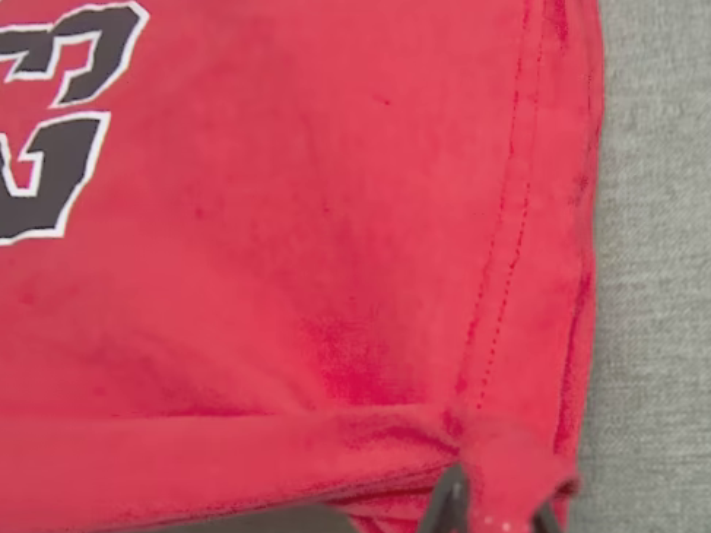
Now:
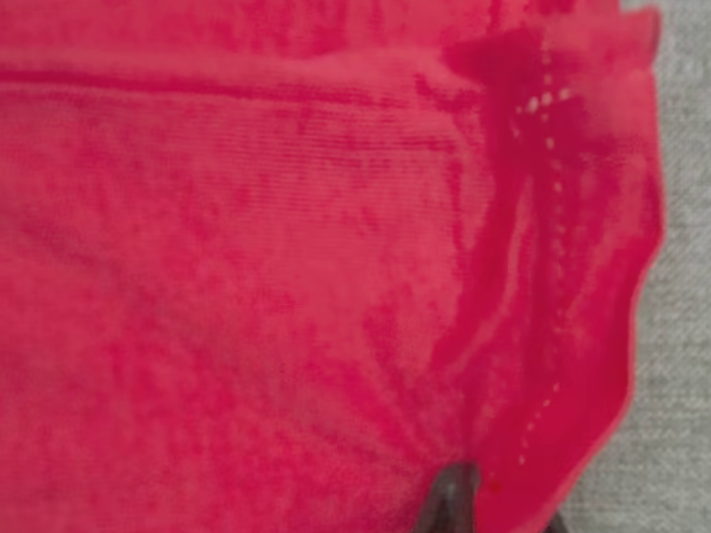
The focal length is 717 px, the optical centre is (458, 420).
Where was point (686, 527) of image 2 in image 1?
[691, 367]
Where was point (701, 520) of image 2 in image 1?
[701, 362]
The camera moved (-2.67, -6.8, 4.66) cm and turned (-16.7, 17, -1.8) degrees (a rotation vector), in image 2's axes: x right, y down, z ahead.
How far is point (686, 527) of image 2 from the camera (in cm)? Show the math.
Same point in image 1: (691, 367)
Lens distortion: small
Corrected for the turn = (691, 367) rotated by (16.7, -17, 1.8) degrees = (482, 157)
Disparity in y = 157 - 527 = -370 px
Pixels from centre = 157 - 420 = -263 px
Depth = (focal length · move down - pixels from centre · move ahead) / disparity = (717 · (-6.8) - (-263) · 4.66) / (-370) = (-4875.6 - (-1225.58)) / (-370) = -3650.02 / (-370) = 9.9 cm
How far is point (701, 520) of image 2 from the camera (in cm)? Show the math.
Same point in image 1: (701, 362)
Lens distortion: small
Corrected for the turn = (701, 362) rotated by (16.7, -17, 1.8) degrees = (491, 153)
Disparity in y = 153 - 520 = -367 px
Pixels from centre = 153 - 420 = -267 px
Depth = (focal length · move down - pixels from centre · move ahead) / disparity = (717 · (-6.8) - (-267) · 4.66) / (-367) = (-4875.6 - (-1244.22)) / (-367) = -3631.38 / (-367) = 9.9 cm
